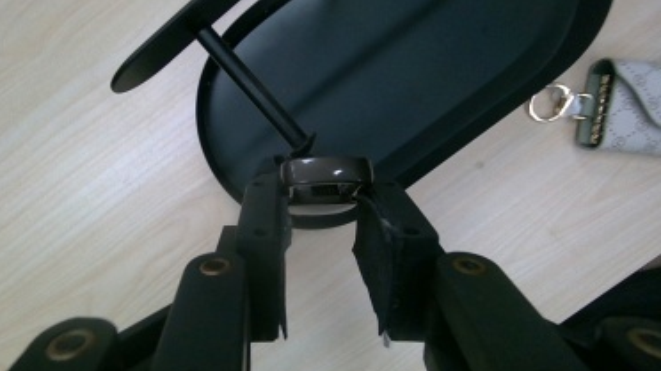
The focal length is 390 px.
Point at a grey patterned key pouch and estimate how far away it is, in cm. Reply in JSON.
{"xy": [615, 110], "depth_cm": 26.2}
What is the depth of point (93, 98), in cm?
26.7
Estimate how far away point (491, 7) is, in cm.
26.6
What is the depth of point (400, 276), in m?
0.077
